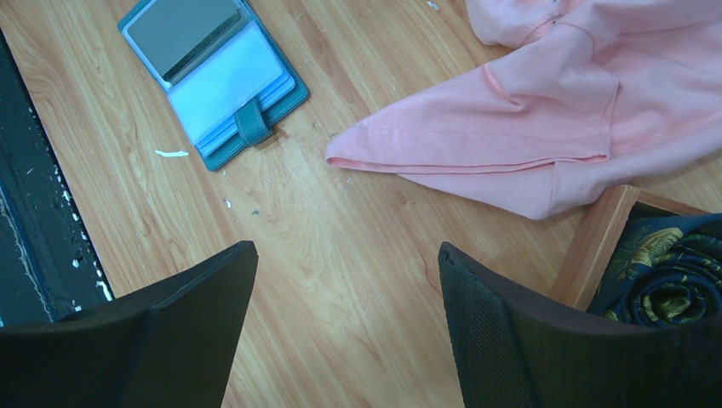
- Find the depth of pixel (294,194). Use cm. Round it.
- 28 centimetres.
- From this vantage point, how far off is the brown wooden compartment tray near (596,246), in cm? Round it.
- 19 centimetres.
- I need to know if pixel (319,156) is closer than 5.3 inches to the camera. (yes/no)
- No.
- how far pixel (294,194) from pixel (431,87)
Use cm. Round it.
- 13 centimetres.
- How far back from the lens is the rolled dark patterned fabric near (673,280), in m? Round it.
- 0.18 metres.
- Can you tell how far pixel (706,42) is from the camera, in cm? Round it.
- 20 centimetres.
